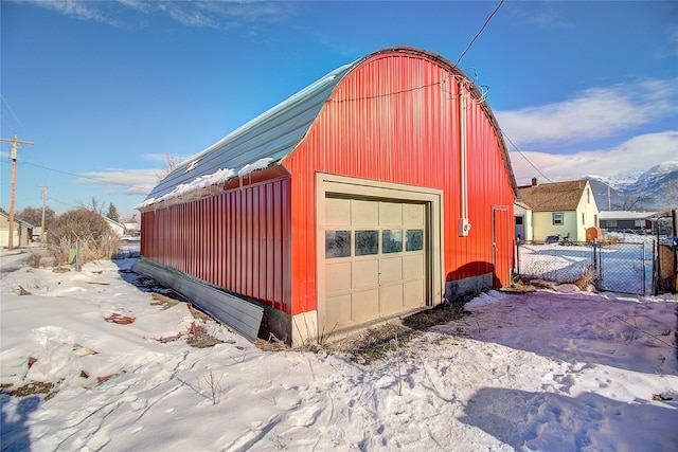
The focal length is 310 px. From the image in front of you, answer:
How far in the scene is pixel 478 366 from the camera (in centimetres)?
423

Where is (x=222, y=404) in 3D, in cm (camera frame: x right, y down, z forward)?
(-118, 182, 314)

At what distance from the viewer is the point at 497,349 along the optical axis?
4812mm

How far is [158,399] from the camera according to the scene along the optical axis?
3262mm

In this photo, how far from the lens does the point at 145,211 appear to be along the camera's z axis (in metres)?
14.9

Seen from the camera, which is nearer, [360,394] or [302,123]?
[360,394]

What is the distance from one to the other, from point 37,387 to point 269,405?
2.95 meters

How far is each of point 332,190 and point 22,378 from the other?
4905 millimetres

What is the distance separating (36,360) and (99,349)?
663mm

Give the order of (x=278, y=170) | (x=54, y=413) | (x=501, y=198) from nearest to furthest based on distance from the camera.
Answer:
(x=54, y=413) → (x=278, y=170) → (x=501, y=198)

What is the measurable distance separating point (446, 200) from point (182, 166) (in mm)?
12792

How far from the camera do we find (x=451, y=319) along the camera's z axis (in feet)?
22.2

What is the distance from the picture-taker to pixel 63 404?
328 cm

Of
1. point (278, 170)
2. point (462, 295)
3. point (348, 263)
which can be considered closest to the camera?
point (278, 170)

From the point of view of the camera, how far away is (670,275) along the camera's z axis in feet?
26.1

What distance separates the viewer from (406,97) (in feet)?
23.4

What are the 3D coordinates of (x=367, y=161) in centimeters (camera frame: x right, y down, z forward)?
(56, -129, 615)

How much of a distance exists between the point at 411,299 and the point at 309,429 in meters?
4.90

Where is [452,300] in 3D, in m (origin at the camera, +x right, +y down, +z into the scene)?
(3.02, 1.97, 8.18)

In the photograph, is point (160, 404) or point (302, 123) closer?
point (160, 404)

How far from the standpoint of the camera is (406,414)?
10.3 ft

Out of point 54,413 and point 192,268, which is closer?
point 54,413

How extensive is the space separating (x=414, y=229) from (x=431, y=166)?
5.44 feet
